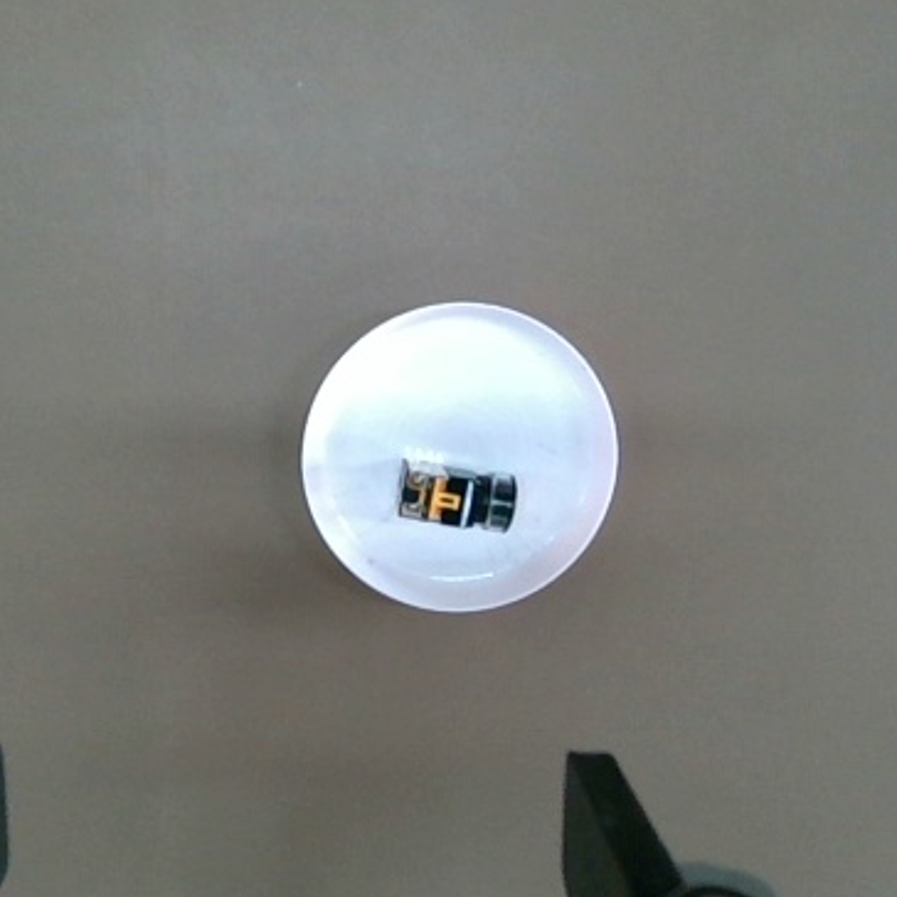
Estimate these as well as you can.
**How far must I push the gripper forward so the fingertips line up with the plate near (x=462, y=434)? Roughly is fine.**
16 inches.

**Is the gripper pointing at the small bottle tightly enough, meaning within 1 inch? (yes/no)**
No.

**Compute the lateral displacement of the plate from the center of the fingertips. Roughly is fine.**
3 inches right.

